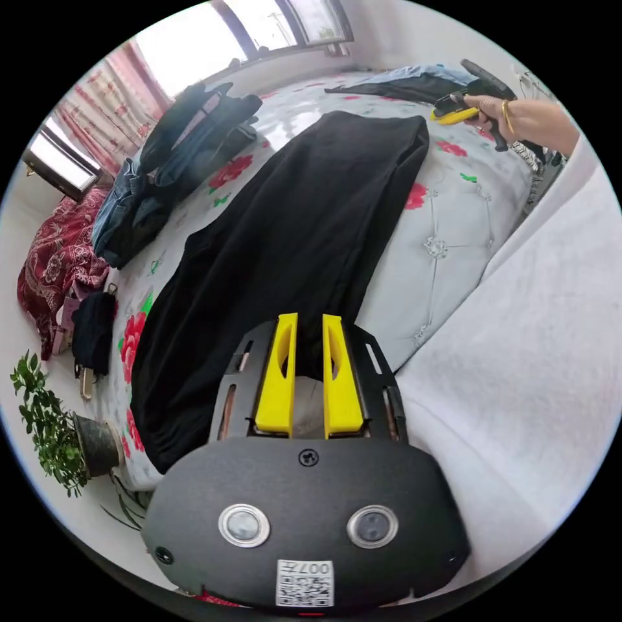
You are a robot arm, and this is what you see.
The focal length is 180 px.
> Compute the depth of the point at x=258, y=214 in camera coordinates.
9.1 inches
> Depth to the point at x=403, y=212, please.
8.1 inches
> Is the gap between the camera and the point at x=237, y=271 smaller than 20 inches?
yes
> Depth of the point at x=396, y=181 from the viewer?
8.1 inches
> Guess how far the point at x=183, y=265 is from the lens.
9.2 inches
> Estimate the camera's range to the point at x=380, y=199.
7.9 inches
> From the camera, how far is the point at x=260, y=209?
9.1 inches
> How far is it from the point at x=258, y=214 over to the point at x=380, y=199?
6.6 inches
